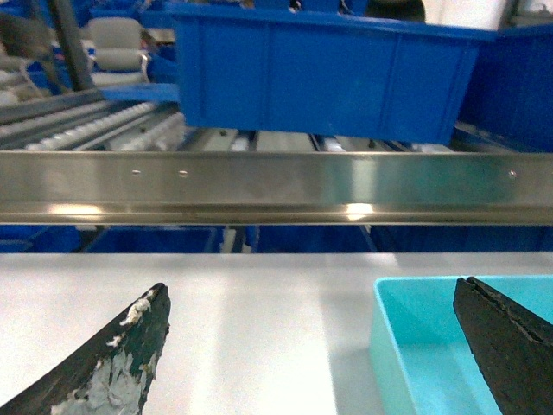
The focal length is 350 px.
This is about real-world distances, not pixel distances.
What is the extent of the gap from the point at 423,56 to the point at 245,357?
0.48 m

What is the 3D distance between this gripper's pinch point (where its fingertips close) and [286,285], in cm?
39.6

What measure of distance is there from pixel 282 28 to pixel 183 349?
44.2 centimetres

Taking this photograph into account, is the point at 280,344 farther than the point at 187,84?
No

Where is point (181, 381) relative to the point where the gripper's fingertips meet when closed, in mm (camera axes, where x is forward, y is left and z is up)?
(266, 115, -152)

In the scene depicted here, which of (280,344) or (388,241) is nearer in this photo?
(280,344)

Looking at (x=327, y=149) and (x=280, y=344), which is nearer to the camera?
(x=280, y=344)

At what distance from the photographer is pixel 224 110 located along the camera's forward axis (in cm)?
55.2

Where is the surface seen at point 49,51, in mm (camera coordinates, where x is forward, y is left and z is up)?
(992, 661, 468)

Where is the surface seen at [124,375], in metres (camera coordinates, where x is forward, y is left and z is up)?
(0.076, 0.034, -0.035)

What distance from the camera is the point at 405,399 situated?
265mm

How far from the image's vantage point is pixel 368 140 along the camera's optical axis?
0.60 meters

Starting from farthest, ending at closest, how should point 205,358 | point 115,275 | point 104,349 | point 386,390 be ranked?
point 115,275 > point 205,358 > point 386,390 > point 104,349

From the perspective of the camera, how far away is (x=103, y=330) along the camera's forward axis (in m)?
0.08

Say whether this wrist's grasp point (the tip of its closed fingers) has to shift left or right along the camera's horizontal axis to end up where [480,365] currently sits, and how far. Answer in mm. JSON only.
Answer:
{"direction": "right", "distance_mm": 44}

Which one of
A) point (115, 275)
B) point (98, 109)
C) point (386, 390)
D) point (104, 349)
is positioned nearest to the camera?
point (104, 349)

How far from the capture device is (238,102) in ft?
1.79

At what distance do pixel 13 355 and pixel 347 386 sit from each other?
36.5 cm

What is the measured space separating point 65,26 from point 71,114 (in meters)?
0.31

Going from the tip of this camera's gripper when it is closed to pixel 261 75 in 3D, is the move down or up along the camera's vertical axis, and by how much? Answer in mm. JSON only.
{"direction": "up", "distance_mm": 233}

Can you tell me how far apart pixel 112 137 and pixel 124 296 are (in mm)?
430

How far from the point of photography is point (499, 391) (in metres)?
0.09

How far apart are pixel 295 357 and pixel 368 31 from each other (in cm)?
44.4

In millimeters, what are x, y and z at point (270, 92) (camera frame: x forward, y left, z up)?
(537, 20, 189)

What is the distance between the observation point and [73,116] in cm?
87.1

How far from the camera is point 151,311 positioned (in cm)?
8.5

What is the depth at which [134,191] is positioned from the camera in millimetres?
418
